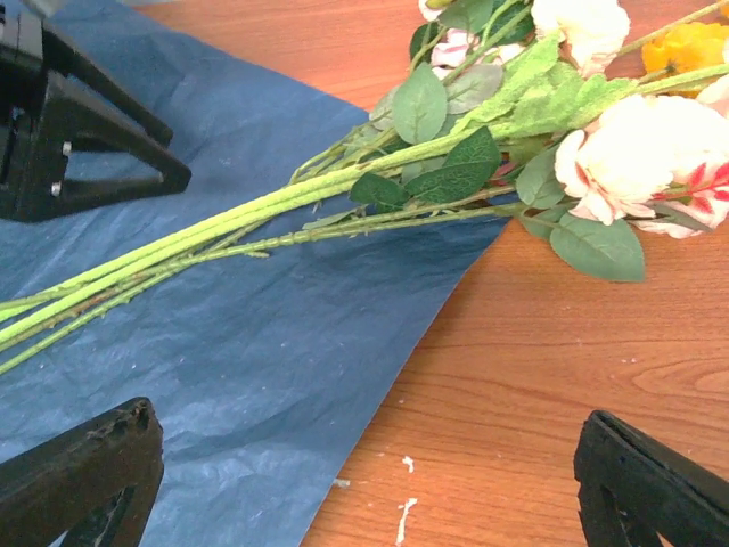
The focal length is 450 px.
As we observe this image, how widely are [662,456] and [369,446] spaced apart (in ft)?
0.548

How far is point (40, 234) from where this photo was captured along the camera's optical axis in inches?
12.98

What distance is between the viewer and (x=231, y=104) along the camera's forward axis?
363 mm

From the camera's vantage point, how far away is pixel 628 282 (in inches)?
9.27

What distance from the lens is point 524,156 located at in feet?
0.779

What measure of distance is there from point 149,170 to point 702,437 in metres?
0.377

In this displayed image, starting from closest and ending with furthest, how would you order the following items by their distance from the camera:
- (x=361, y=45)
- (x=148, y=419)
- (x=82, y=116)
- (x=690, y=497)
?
(x=690, y=497), (x=148, y=419), (x=82, y=116), (x=361, y=45)

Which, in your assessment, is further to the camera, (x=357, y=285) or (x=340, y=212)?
(x=340, y=212)

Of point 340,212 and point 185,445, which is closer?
point 185,445

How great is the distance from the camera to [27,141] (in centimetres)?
18.3

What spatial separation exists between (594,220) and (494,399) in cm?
10.7

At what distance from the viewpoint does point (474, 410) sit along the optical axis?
0.218 meters

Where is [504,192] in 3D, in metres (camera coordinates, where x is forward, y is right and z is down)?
(0.245, 0.077, -0.044)

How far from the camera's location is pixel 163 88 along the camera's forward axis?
0.370 metres

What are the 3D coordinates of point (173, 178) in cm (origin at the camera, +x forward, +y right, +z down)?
(23.9, -10.3, -5.0)

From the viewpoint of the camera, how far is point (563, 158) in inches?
8.18

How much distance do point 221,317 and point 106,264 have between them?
94mm

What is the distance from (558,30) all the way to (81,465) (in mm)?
280

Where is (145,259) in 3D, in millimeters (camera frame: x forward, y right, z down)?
(279, -138, -8)

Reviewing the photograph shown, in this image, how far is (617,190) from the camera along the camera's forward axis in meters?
0.205

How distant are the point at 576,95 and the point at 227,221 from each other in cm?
20.5

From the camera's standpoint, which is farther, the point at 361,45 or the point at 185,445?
the point at 361,45

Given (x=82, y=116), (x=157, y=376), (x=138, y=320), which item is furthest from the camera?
(x=138, y=320)
